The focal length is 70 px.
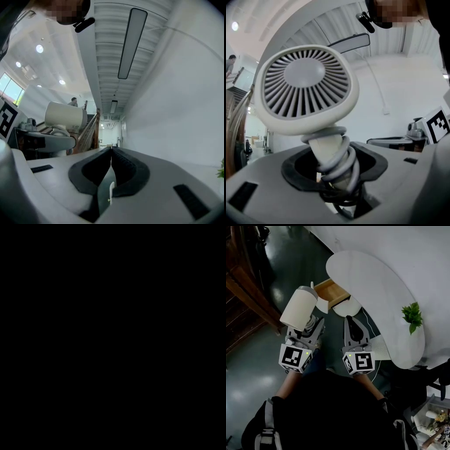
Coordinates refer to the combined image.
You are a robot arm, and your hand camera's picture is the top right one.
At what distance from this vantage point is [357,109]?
1068 millimetres

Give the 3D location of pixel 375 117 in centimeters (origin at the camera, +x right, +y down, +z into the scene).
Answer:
(57.3, 7.8, 93.7)

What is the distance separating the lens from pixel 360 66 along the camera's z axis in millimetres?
1298

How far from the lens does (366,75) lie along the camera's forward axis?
117.5 cm

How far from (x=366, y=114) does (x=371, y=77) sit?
747mm

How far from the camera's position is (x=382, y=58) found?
112.5 centimetres

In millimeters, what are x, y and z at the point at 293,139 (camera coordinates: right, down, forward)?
(-1220, 778, 1530)

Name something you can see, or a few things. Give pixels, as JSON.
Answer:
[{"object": "grey cord", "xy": [339, 164]}]

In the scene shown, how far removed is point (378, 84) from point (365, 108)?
0.543 meters

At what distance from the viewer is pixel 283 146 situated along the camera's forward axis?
1.691 metres

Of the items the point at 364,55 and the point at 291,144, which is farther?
the point at 291,144

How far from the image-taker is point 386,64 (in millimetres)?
1055

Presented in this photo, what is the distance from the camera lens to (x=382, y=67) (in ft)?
3.529

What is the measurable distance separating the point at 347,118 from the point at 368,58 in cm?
152.0

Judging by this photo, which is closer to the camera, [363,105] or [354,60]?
[363,105]

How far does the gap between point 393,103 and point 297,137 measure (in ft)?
7.213

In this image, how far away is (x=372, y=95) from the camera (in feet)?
3.395
